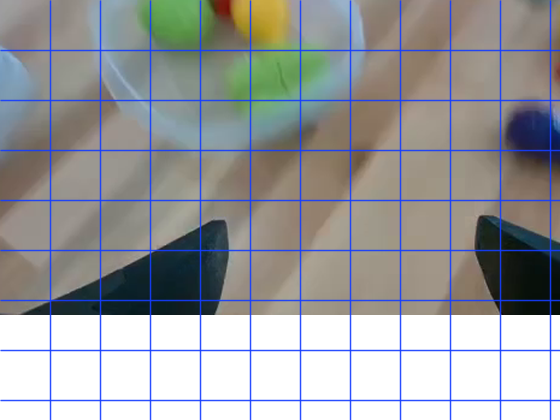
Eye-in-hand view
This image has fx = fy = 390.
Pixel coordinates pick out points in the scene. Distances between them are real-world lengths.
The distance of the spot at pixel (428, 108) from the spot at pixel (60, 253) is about 276mm.
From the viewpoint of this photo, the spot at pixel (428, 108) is 296mm away.
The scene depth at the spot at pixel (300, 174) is 275mm.
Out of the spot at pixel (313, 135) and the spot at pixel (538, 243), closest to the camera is the spot at pixel (538, 243).
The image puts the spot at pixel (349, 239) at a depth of 254mm.
